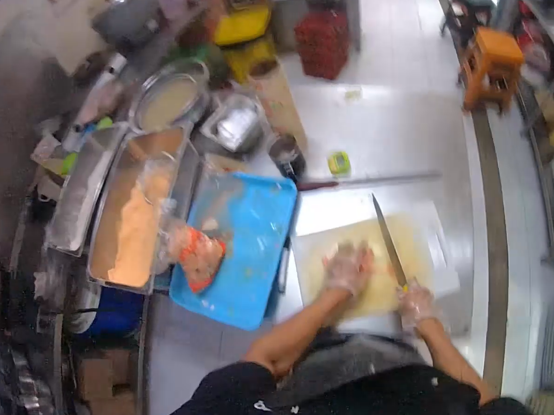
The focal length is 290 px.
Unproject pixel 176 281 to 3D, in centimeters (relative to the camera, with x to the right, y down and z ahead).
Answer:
(-28.6, 19.7, 74.0)

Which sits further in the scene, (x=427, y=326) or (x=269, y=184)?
(x=269, y=184)

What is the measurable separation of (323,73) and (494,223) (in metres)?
1.55

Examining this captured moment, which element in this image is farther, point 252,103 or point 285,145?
point 252,103

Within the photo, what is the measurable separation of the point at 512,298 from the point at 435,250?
1.08 metres

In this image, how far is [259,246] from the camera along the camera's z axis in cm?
73.2

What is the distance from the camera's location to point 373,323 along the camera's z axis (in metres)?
0.55

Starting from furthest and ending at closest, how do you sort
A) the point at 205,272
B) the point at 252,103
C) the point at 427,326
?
the point at 252,103, the point at 205,272, the point at 427,326

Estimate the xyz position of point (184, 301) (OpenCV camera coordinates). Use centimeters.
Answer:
(-26.0, 24.5, 71.7)

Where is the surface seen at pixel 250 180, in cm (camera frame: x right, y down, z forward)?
(-7.6, -7.5, 80.6)

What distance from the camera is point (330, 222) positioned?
0.74 metres

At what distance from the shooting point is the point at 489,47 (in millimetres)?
1126

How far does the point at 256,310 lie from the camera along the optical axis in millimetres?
661

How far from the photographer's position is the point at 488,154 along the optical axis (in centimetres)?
143.3

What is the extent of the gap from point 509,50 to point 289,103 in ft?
5.10

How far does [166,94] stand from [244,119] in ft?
1.26

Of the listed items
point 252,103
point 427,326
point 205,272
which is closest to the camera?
point 427,326

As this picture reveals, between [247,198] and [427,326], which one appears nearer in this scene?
[427,326]

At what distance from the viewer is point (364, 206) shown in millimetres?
737

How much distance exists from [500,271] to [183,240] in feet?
5.05

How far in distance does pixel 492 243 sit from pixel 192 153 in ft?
5.11

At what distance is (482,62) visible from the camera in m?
1.35

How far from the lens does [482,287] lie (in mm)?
1169
